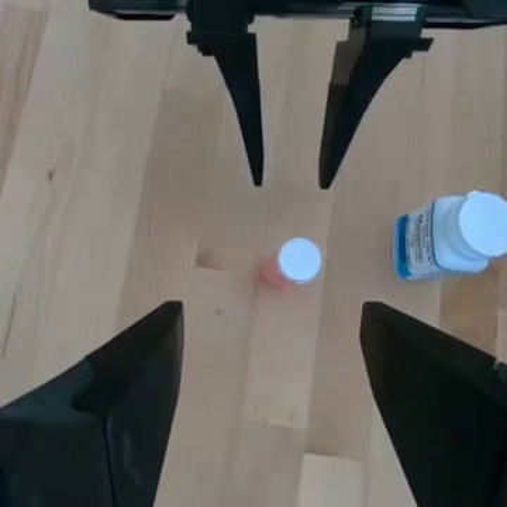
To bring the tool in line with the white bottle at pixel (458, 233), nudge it right.
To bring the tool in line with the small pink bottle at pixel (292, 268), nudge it right.
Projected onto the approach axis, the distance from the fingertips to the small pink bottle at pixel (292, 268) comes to 15.3cm.
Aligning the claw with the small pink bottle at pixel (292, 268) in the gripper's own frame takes 3.0cm right and 5.1cm down.
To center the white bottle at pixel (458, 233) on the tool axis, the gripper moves 12.8cm right and 3.0cm down.
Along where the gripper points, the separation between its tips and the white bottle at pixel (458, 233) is 15.8cm.
